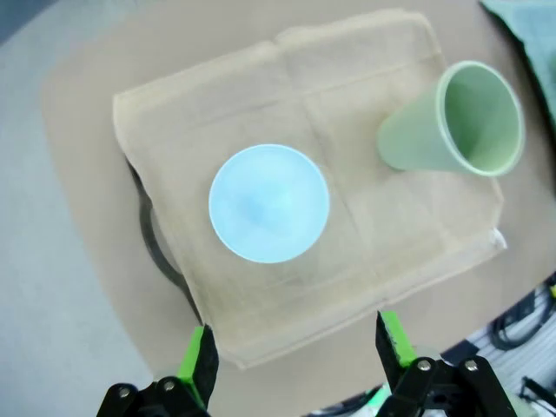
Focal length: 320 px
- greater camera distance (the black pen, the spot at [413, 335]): not in this picture
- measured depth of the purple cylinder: no purple cylinder in this image
